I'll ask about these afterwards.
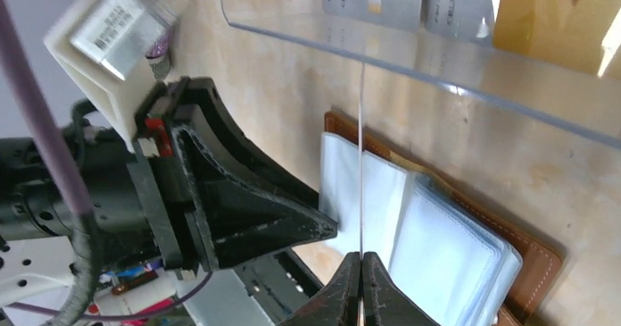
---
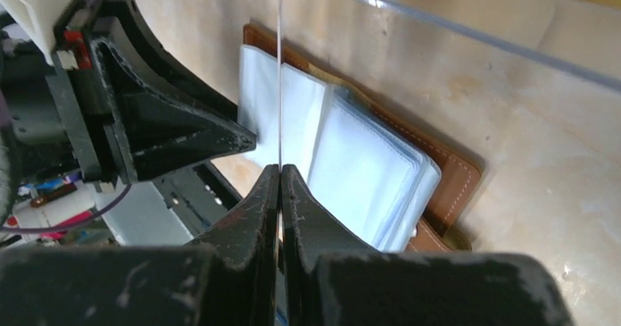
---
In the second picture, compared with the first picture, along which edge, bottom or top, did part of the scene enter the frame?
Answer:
Bottom.
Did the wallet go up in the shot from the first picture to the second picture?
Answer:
Yes.
